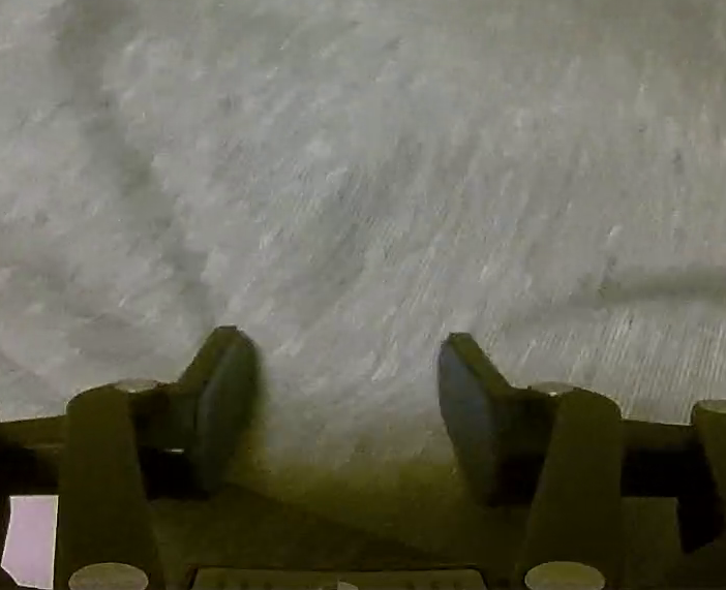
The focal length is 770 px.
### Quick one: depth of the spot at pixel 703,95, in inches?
The spot at pixel 703,95 sits about 6.4in away.

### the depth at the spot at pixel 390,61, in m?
About 0.174m.

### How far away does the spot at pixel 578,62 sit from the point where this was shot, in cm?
The spot at pixel 578,62 sits about 17.1cm away.

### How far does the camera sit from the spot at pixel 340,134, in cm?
Around 16.6cm.

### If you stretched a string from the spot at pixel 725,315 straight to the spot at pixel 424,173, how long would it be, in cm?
approx 6.9cm

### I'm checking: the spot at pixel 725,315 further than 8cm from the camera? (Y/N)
Y

